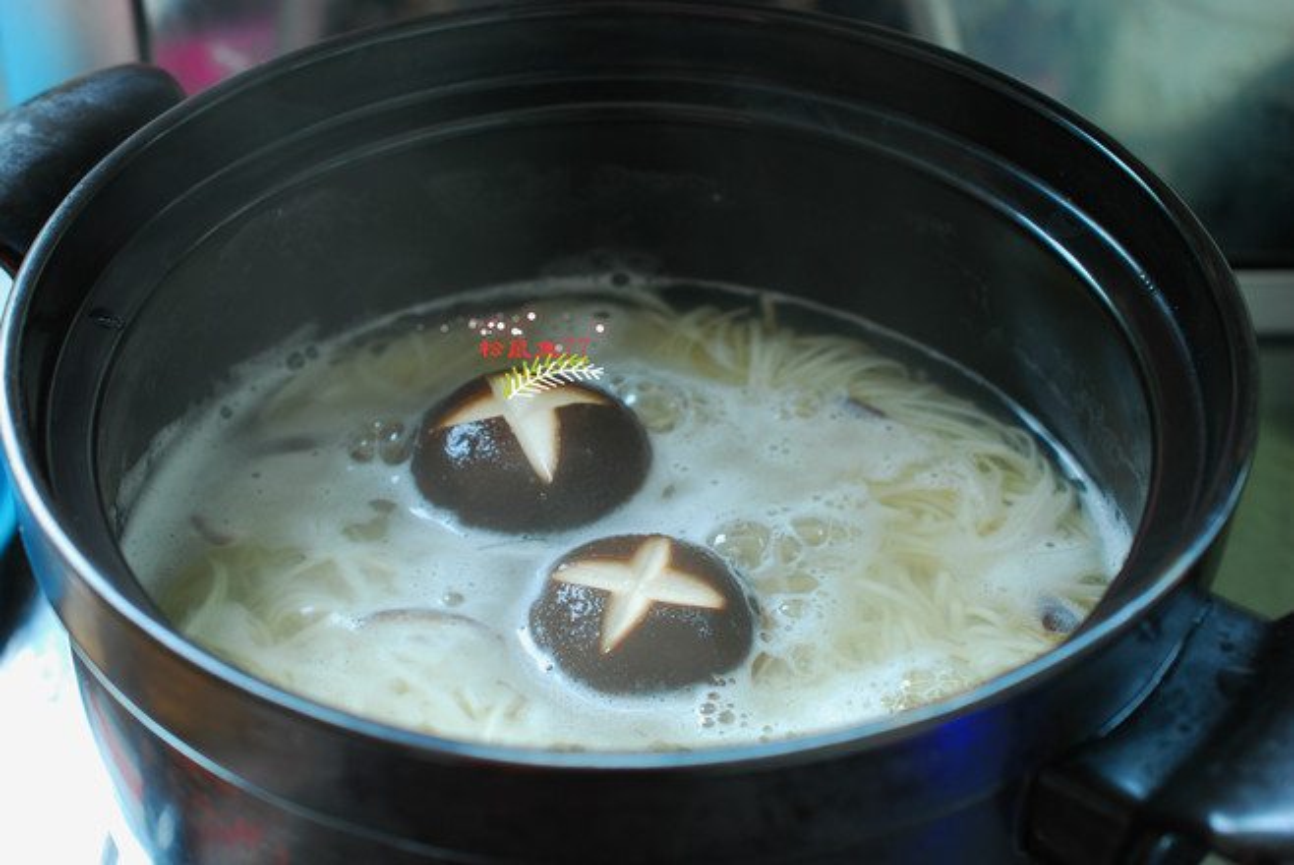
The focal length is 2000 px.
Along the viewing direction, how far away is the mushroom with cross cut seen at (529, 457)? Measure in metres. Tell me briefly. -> Somewhere near 0.395 m.
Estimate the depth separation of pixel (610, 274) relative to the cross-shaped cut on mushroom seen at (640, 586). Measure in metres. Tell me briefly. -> About 0.112 m.
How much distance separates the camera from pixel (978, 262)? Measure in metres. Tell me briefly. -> The depth is 0.429 m.
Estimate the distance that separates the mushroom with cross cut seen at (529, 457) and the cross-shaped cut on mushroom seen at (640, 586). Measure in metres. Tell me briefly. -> The distance is about 0.042 m.
